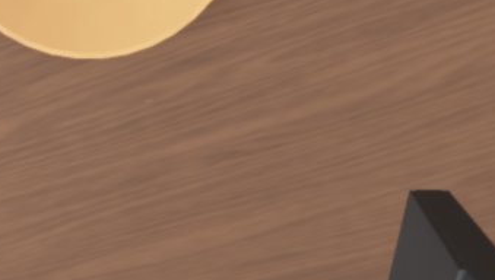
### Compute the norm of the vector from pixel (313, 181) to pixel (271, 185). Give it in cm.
2.5

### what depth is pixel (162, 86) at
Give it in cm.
40.8

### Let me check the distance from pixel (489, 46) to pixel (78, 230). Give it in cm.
25.8

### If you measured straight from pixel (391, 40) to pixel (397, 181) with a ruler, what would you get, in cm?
9.2

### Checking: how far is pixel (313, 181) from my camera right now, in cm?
45.3

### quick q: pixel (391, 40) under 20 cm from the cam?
no

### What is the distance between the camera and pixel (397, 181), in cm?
46.0

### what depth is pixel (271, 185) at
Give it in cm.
45.1

